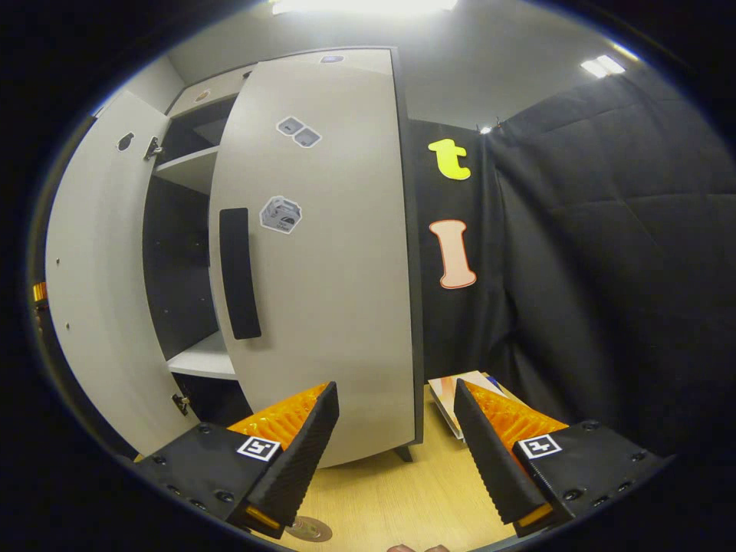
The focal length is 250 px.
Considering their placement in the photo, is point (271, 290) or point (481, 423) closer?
point (481, 423)

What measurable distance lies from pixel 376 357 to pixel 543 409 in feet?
3.020

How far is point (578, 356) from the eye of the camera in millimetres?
572

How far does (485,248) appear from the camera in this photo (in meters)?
0.990

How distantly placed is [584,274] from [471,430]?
82.8 centimetres

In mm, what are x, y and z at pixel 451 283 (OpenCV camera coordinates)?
(328, 32, 922)

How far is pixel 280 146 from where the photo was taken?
10.52 inches

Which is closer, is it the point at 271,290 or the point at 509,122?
the point at 271,290

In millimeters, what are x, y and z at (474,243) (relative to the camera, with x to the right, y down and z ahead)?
(462, -165, 985)

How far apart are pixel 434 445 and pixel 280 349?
1.670ft

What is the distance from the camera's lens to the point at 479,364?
946 millimetres

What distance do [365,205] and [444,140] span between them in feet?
3.399

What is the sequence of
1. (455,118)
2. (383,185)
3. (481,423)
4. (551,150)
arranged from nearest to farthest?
(481,423), (383,185), (551,150), (455,118)

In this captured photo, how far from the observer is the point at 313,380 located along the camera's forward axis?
30.9cm

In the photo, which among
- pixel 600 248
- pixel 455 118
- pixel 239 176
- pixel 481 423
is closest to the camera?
pixel 481 423

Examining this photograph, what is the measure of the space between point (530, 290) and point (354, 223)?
0.839 metres

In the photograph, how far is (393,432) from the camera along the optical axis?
0.361 meters

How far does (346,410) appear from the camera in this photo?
0.329 m

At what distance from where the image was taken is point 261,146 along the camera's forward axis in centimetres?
25.8

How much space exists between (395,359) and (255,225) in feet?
0.946

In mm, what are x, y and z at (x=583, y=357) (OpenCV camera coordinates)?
(739, 323, 548)

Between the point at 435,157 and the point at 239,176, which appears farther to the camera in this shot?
the point at 435,157

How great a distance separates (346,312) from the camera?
31.8 cm
